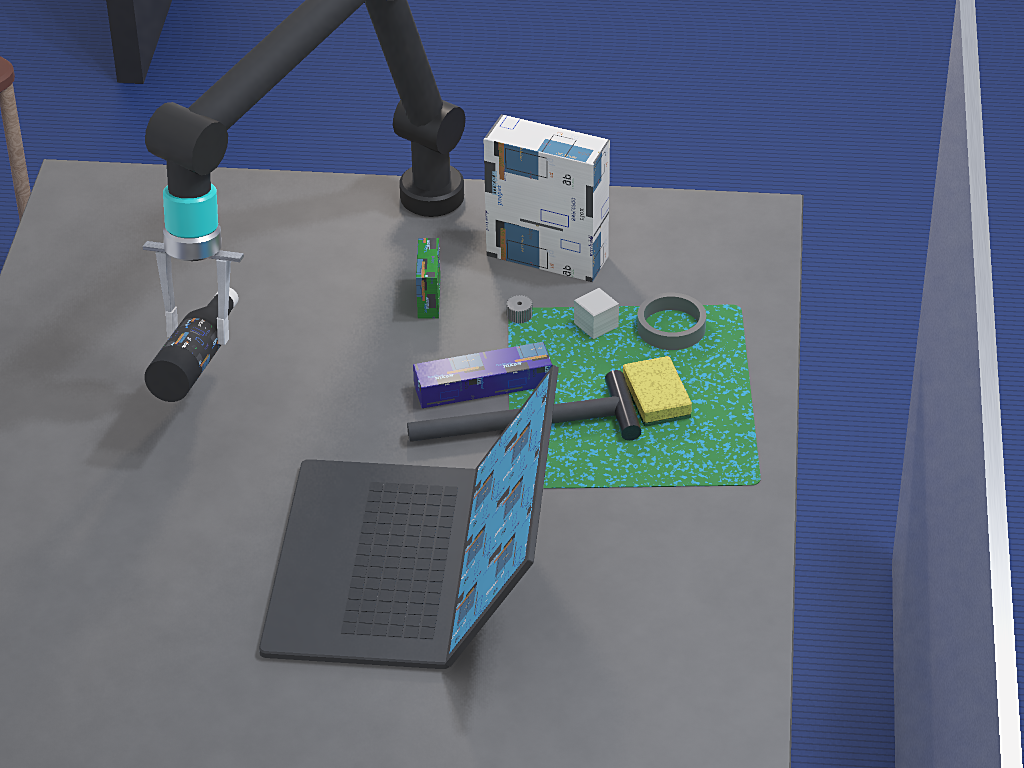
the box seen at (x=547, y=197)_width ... 0.6 ft.
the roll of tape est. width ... 0.3 ft.
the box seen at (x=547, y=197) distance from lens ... 11.9 ft.
